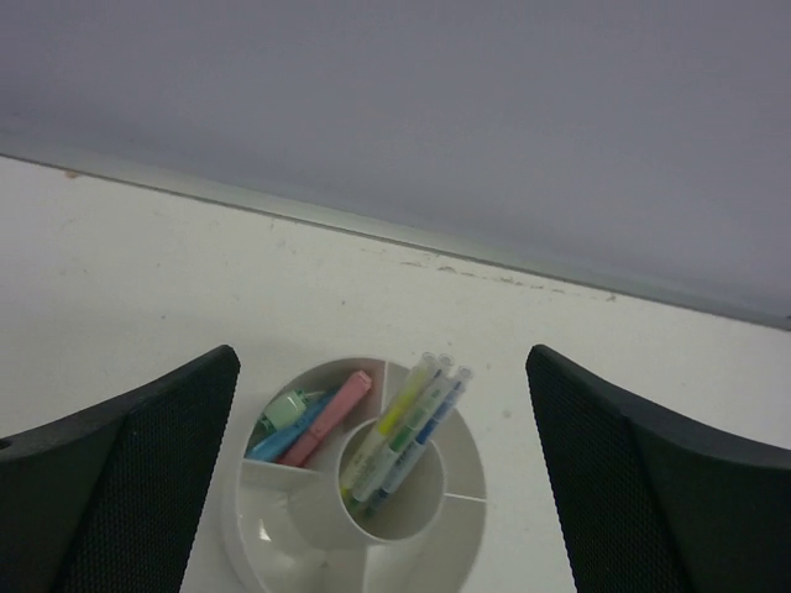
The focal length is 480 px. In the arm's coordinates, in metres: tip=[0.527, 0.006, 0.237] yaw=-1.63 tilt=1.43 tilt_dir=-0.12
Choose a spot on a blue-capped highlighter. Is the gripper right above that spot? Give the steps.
Blue-capped highlighter: pixel (276, 444)
Spot straight below the gripper: (280, 472)
Error right in the image ~ -0.003 m
Error up in the image ~ 0.018 m
Image right, in the arm's axes = (cos(yaw), sin(yaw)) = (cos(-1.63), sin(-1.63)) = (-0.059, -0.998)
Image up, in the arm's axes = (-sin(yaw), cos(yaw)) = (0.998, -0.059)
Move = error right * image right + error up * image up = -0.003 * (-0.059, -0.998) + 0.018 * (0.998, -0.059) = (0.018, 0.002) m
Target = tip + move = (0.527, 0.006) + (0.018, 0.002) = (0.545, 0.008) m
Distance to move = sqrt(0.018**2 + 0.002**2) = 0.018 m
Lined up (within 0.02 m)? 0.018 < 0.02, so yes
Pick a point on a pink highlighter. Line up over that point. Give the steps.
Pink highlighter: pixel (355, 388)
Spot straight below the gripper: (280, 472)
Error right in the image ~ 0.039 m
Error up in the image ~ 0.054 m
Image right, in the arm's axes = (cos(yaw), sin(yaw)) = (cos(-1.63), sin(-1.63)) = (-0.059, -0.998)
Image up, in the arm's axes = (-sin(yaw), cos(yaw)) = (0.998, -0.059)
Move = error right * image right + error up * image up = 0.039 * (-0.059, -0.998) + 0.054 * (0.998, -0.059) = (0.052, -0.042) m
Target = tip + move = (0.527, 0.006) + (0.052, -0.042) = (0.579, -0.036) m
Distance to move = sqrt(0.052**2 + (-0.042)**2) = 0.067 m
Lined up to begin with (within 0.02 m)? 0.067 >= 0.02, so no
